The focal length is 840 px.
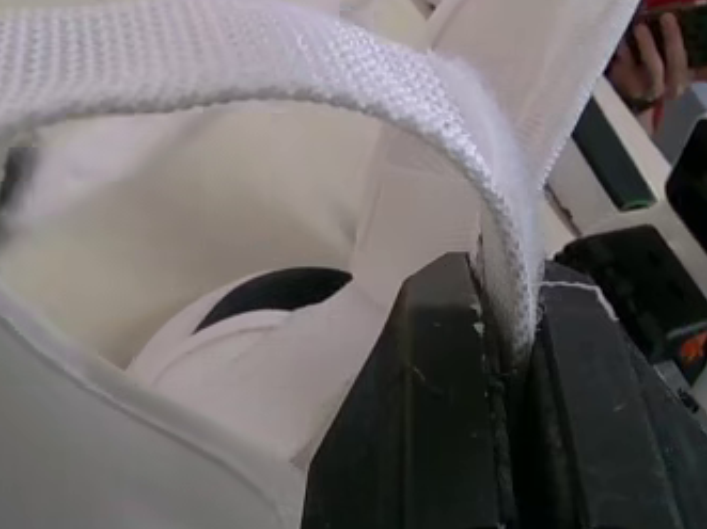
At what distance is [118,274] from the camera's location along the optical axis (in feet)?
0.62

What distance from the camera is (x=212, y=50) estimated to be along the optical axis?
6.4 cm

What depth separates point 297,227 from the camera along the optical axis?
9.77 inches

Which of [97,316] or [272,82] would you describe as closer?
[272,82]

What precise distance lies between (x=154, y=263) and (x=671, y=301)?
0.13m

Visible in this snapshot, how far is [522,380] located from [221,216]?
159 mm

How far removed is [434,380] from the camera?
2.68 inches

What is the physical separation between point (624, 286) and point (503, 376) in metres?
0.16

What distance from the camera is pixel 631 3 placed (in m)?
0.11

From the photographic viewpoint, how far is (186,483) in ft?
0.40

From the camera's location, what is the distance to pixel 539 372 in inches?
2.81

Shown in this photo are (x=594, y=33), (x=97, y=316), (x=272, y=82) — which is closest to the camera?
(x=272, y=82)

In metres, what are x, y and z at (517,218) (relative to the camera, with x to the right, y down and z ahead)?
(0.015, -0.004, 0.075)

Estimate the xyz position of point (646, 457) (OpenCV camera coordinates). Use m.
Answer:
(0.022, 0.014, 0.063)

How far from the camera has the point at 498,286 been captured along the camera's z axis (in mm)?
77

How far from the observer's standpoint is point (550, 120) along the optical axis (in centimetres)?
10.3

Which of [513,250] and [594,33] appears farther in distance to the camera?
[594,33]

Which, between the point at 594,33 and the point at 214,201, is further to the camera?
the point at 214,201

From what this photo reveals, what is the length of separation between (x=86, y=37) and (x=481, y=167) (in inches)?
1.32

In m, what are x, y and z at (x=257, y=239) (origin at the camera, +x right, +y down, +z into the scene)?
(-0.026, -0.007, 0.232)

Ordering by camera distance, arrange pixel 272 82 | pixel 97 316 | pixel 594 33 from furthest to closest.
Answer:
1. pixel 97 316
2. pixel 594 33
3. pixel 272 82

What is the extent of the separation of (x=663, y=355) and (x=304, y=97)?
0.18 meters
